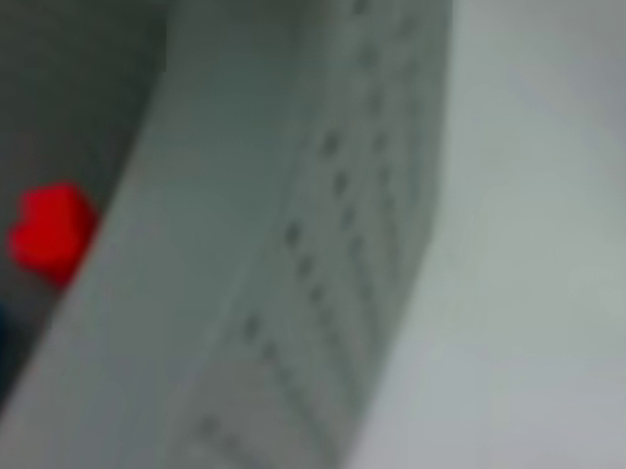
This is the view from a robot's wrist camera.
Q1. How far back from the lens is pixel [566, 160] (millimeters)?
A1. 238 millimeters

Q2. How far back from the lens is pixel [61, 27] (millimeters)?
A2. 257 millimeters

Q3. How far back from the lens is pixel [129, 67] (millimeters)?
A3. 252 millimeters

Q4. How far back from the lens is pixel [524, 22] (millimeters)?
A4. 250 millimeters

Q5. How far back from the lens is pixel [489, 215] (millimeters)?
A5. 235 millimeters

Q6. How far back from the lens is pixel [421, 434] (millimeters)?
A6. 222 millimeters

